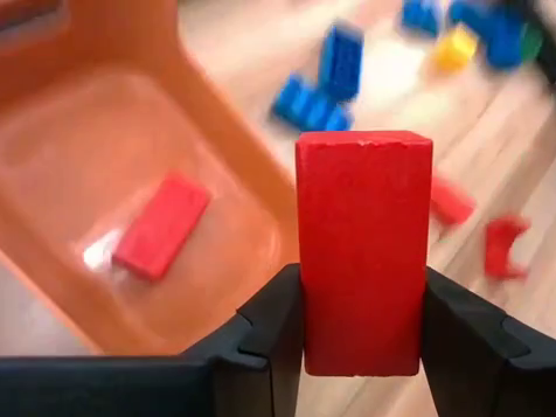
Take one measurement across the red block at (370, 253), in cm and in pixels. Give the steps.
Actual size: about 2.9 cm
Opposite edges: (299, 253), (426, 253)
Apparent size = 426 - 299 = 127 px
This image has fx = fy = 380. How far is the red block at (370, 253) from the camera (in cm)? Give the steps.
Distance = focal length * actual size / apparent size = 380 * 2.9 / 127 = 8.7 cm
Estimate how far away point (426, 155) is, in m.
0.082
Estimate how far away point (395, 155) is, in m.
0.082
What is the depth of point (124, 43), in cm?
23.7
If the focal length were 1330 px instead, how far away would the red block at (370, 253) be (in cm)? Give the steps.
Distance = focal length * actual size / apparent size = 1330 * 2.9 / 127 = 30.4 cm
